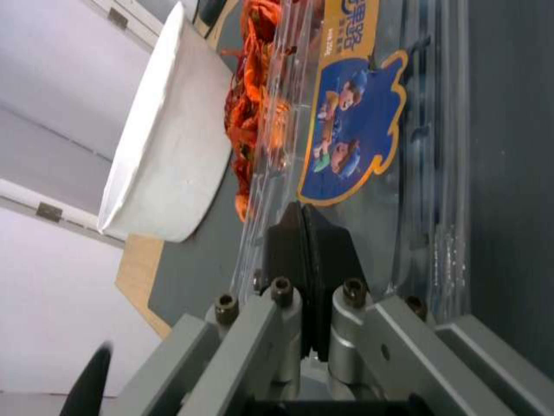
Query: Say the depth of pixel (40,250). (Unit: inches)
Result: 24.6in, roughly.
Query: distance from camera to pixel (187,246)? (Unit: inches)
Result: I'd estimate 13.7in.
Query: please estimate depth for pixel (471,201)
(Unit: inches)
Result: 4.7in or so.
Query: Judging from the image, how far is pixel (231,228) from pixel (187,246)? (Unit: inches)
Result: My estimate is 4.0in.
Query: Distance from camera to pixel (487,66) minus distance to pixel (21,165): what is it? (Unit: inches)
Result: Depth difference is -20.7in.
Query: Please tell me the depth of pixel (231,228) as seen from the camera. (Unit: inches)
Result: 10.8in, roughly.
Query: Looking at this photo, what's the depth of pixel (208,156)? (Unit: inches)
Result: Depth: 11.7in.
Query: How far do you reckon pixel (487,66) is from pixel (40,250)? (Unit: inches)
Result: Straight line: 31.9in.
